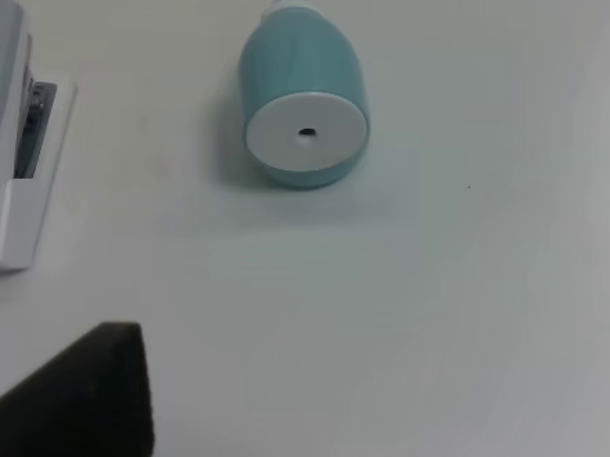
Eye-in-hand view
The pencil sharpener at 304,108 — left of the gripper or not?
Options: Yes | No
Yes
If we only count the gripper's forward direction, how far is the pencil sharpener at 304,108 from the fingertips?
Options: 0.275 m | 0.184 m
0.275 m
